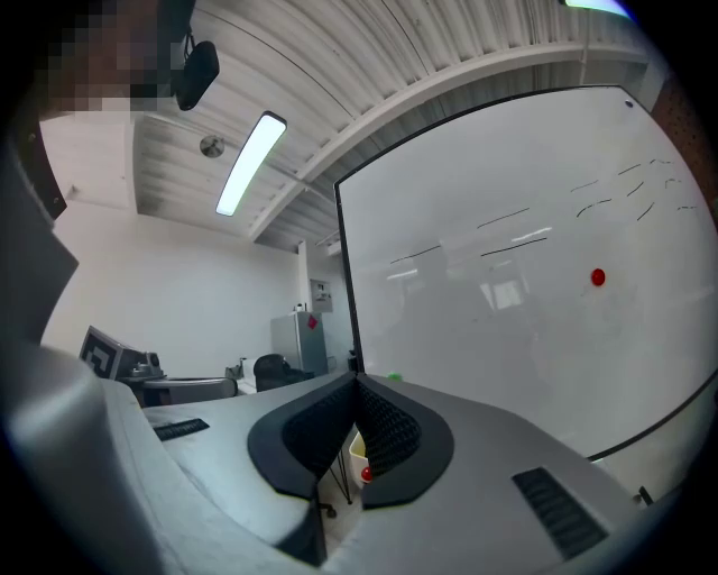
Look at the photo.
(1) Pixel (301, 206) is how far from the camera, in meters? Digits only.
Solution: 2.49
(2) From this vantage point, how far off is pixel (362, 133), in meters? Digits only.
Solution: 1.31
(3) Compare the depth of pixel (268, 244) and pixel (475, 392). Which is farther?
Solution: pixel (268, 244)
(4) dist pixel (268, 244) to pixel (303, 362), in meters? Digits only.
Solution: 2.29
(5) What depth does the camera see pixel (303, 362) at, in meters? Digits only.
Solution: 2.21
